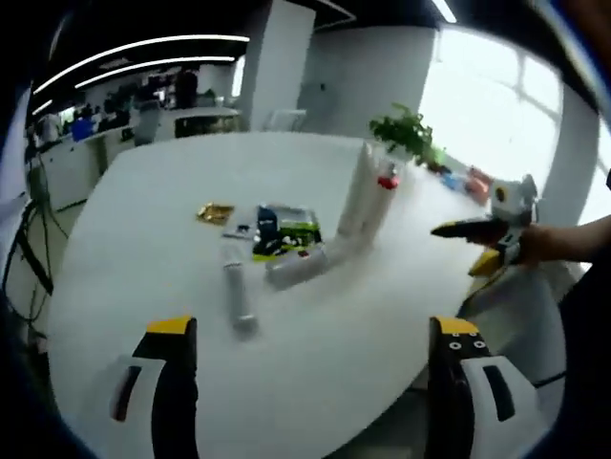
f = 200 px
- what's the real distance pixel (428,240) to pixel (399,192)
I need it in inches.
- around 11 in
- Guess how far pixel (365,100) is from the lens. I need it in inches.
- around 97 in
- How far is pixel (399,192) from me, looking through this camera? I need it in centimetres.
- around 67 cm
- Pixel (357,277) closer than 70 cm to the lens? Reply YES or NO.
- YES
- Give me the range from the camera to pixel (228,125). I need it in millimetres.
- around 2664 mm
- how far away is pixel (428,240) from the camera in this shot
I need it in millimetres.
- around 441 mm
